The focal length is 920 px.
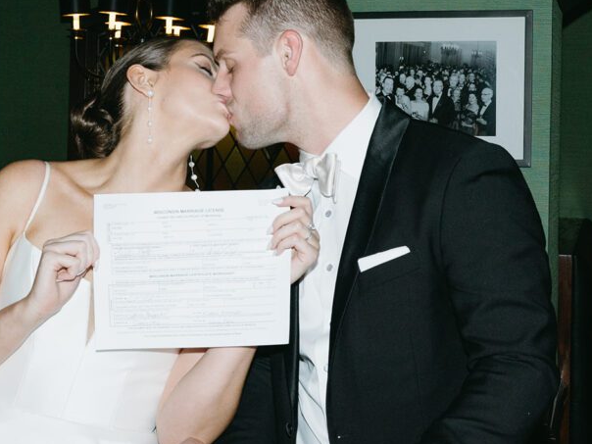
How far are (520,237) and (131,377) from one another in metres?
0.95

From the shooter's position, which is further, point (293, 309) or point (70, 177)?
point (70, 177)

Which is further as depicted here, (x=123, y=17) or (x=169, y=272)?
(x=123, y=17)

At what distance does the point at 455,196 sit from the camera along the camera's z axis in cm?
168

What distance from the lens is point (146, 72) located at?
2.24 meters

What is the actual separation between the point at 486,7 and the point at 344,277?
5.00ft

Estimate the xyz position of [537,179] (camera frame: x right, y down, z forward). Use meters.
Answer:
(0.76, -0.13, 2.96)

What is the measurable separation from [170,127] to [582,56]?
4.07 m

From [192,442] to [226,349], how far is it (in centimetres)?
39

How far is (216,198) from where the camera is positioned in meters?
1.60

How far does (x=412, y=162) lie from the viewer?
5.83ft

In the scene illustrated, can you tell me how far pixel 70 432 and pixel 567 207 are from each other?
4.38m

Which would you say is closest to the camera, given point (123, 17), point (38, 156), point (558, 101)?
point (558, 101)

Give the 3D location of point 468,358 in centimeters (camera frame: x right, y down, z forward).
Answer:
(32, 25, 175)

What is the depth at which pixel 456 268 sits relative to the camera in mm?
1653

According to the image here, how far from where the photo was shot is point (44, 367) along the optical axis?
207 centimetres

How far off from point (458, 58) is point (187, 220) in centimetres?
160

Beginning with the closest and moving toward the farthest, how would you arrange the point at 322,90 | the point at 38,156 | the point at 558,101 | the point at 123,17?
the point at 322,90 → the point at 558,101 → the point at 123,17 → the point at 38,156

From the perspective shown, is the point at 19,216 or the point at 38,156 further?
the point at 38,156

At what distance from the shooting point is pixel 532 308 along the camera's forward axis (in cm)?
159

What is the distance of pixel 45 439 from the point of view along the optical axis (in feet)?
6.61

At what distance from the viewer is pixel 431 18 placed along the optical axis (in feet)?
9.73

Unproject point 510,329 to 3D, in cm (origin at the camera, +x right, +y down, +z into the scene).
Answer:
(36, 18, 158)
